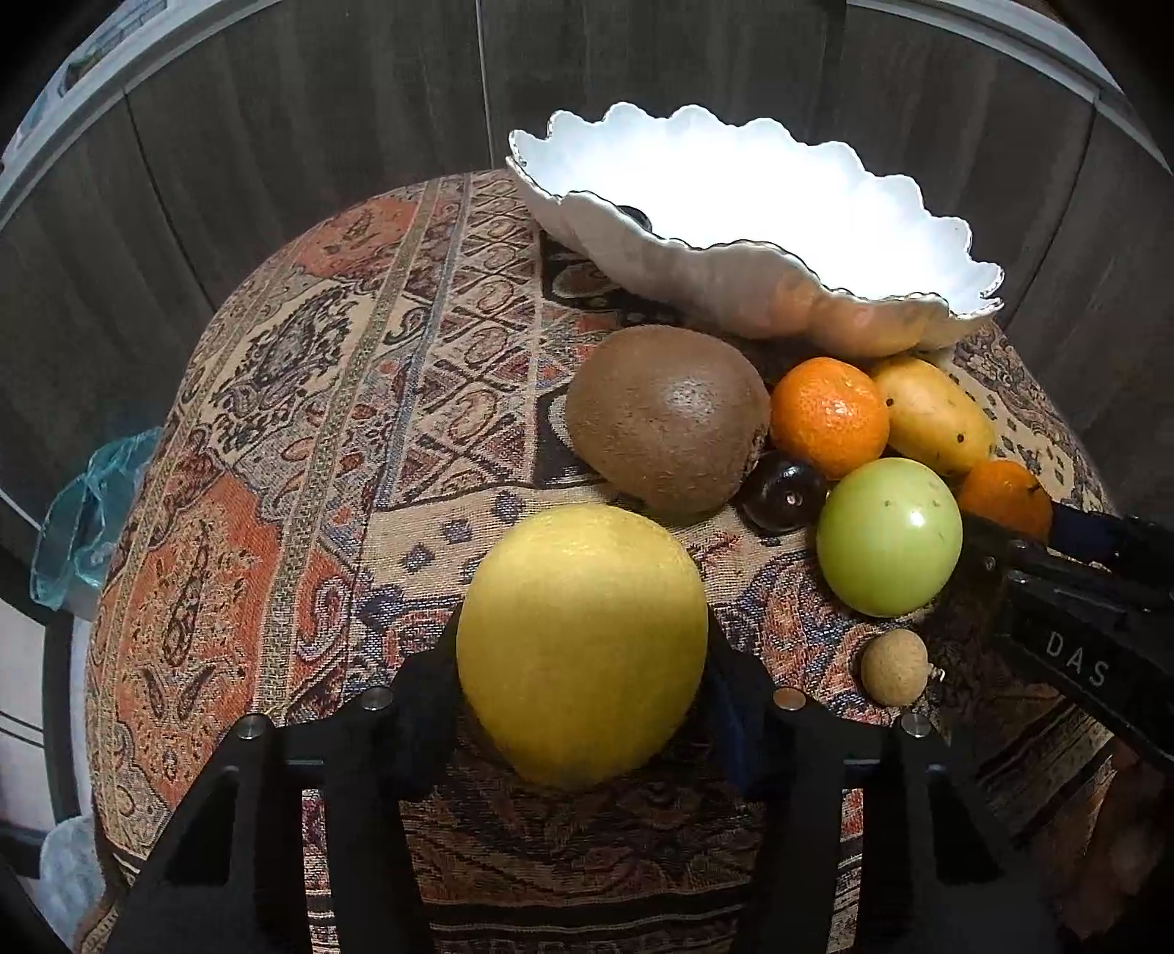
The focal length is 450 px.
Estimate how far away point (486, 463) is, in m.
0.151
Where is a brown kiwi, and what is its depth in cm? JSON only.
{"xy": [666, 409], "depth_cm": 11.4}
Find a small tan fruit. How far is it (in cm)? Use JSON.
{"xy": [894, 664], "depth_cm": 9.7}
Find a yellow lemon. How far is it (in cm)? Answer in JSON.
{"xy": [585, 621], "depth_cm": 8.0}
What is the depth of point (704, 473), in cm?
11.7
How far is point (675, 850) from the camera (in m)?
0.088
